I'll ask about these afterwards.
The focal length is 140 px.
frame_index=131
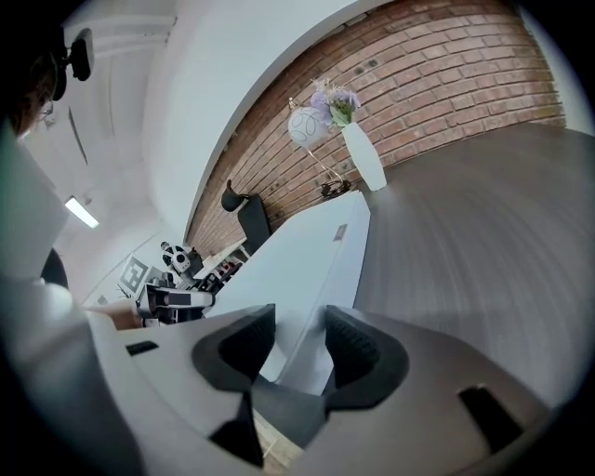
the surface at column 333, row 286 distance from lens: 129 millimeters.
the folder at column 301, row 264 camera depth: 159 millimeters.
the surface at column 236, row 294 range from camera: 190 millimeters.
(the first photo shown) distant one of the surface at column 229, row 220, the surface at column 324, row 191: The surface at column 229, row 220.
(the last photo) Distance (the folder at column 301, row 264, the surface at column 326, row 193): 447 millimeters.
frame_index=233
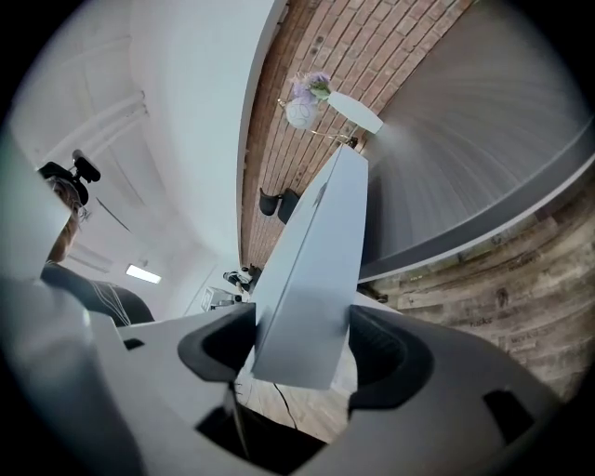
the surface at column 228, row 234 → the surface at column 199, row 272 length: 2392 millimeters.
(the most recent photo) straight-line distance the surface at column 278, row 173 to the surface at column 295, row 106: 679 millimeters.
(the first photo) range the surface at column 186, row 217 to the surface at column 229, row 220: 960 millimeters.
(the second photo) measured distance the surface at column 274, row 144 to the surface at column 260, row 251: 2039 millimeters.
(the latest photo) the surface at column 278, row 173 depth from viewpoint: 1085 millimeters.
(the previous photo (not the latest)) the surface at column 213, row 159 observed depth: 905 millimeters.
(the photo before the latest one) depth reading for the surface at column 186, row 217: 1748 millimeters.
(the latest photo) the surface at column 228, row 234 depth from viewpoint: 2229 millimeters.
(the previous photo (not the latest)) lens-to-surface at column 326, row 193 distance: 543 millimeters.
